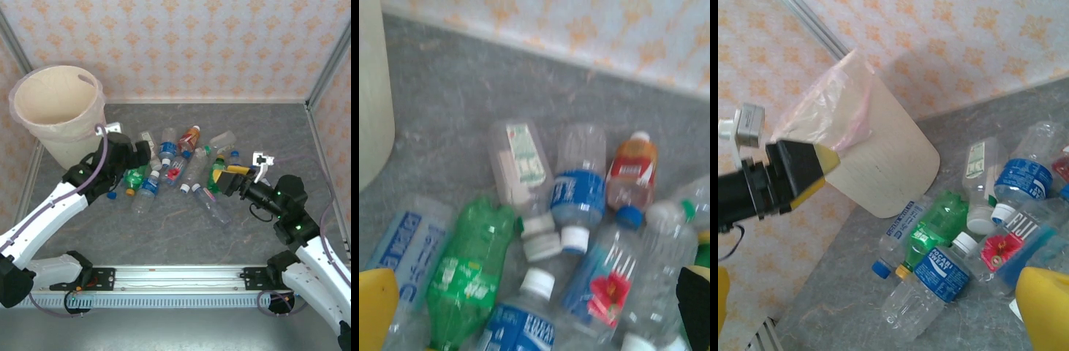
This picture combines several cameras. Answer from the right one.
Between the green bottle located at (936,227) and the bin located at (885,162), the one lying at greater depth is the bin.
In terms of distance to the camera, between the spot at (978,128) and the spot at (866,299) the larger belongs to the spot at (978,128).
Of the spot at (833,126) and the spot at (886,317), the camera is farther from the spot at (833,126).
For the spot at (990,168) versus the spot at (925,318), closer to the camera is the spot at (925,318).
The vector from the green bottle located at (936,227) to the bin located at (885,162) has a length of 175 millimeters.
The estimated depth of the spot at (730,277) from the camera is 694 millimeters.
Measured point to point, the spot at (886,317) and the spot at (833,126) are 311 millimeters apart.
